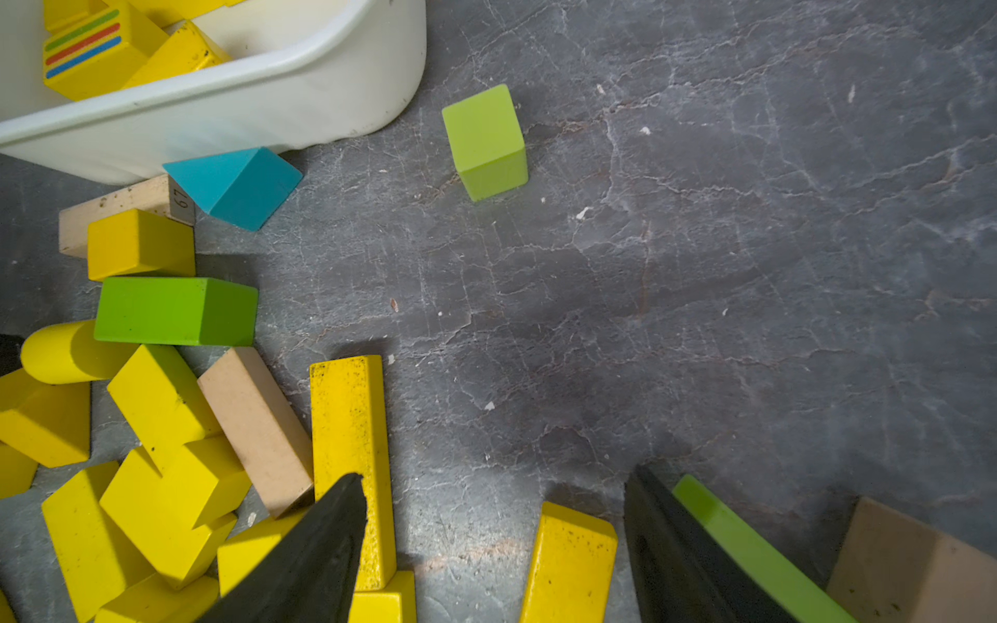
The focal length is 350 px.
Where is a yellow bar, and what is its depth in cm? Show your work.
Pixel: (569, 566)
Edges: (532, 562), (612, 577)
Apparent size = sqrt((612 - 532)^2 + (577 - 562)^2) = 81 px
True size: about 3.0 cm
Distance = focal length * true size / apparent size = 350 * 3.0 / 81 = 13.0 cm
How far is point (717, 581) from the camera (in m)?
0.061
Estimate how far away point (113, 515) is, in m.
0.169
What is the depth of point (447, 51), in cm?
19.0
